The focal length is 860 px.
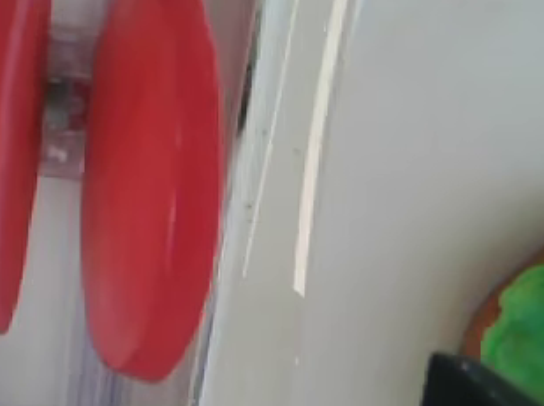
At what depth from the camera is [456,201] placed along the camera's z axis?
0.786 feet

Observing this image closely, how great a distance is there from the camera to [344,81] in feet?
0.737

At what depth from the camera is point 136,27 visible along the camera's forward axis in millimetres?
160

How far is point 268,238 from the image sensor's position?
0.236 meters

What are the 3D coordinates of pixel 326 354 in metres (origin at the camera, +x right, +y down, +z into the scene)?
(0.015, 0.043, 0.250)

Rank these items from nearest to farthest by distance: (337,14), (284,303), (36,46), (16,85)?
(16,85) < (36,46) < (337,14) < (284,303)

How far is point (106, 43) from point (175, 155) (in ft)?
0.187

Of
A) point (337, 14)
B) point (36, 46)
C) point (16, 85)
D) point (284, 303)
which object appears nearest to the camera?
point (16, 85)

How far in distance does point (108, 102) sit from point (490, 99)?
104mm

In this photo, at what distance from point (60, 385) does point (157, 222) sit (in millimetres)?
117

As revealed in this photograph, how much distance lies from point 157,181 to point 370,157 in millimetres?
99

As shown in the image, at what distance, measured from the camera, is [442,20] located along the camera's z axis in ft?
0.730

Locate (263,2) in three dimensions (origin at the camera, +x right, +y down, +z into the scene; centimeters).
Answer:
(-0.2, -5.0, 21.4)

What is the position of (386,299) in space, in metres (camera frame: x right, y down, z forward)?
(0.031, 0.027, 0.247)

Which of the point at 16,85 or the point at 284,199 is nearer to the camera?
the point at 16,85

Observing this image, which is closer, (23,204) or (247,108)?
(23,204)

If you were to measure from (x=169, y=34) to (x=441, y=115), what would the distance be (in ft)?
0.337

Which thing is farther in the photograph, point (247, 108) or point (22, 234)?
point (247, 108)

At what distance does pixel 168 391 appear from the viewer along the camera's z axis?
246 millimetres

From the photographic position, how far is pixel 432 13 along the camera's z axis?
22.2cm

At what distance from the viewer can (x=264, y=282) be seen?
240mm

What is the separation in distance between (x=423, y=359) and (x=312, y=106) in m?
0.082

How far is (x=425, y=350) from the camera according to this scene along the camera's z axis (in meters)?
0.254
